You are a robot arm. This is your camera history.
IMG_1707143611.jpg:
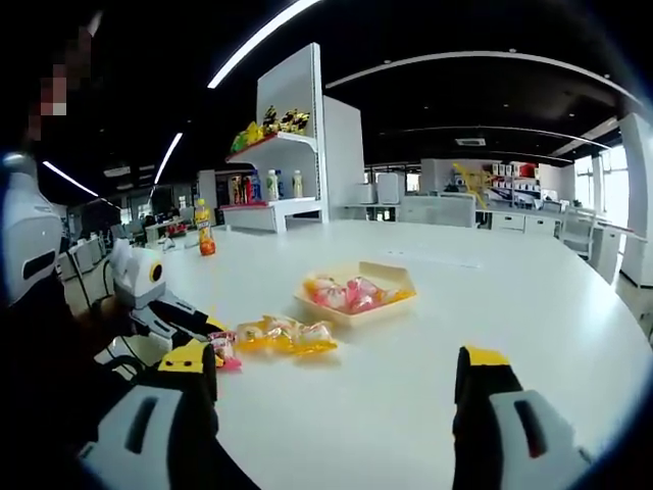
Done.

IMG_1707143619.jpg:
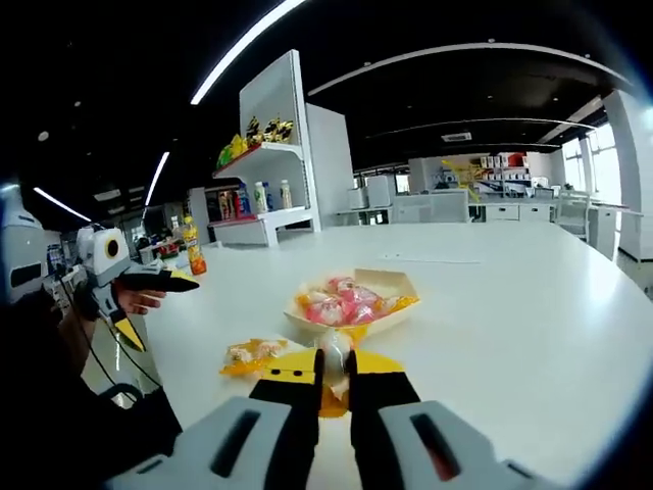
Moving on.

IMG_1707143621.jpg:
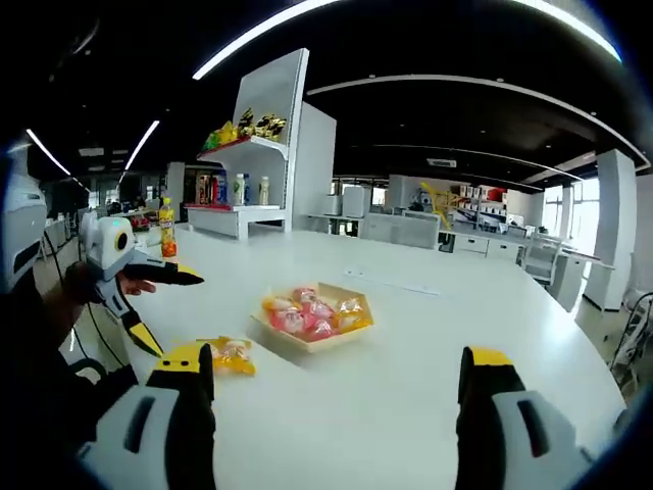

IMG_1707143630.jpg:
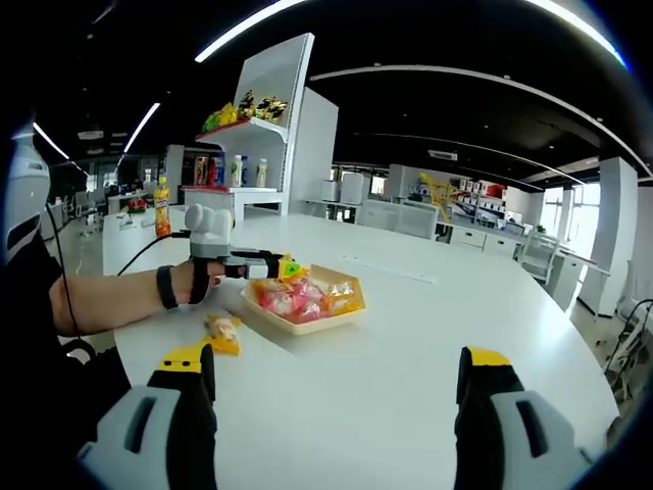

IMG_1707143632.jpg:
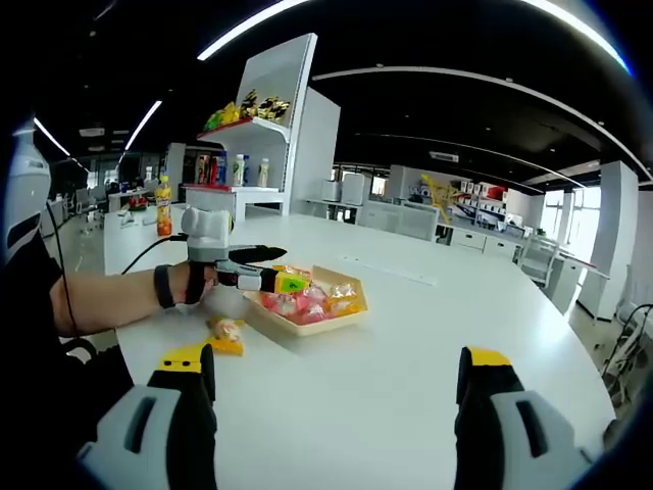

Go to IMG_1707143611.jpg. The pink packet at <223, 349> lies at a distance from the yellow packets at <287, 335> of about 87 mm.
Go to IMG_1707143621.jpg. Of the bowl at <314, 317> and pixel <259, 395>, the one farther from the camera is the bowl at <314, 317>.
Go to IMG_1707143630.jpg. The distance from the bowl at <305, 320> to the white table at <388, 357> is 121 mm.
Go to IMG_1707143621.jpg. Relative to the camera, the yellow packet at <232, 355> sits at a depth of 227 mm.
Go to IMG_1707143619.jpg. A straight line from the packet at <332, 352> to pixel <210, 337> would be 296 mm long.
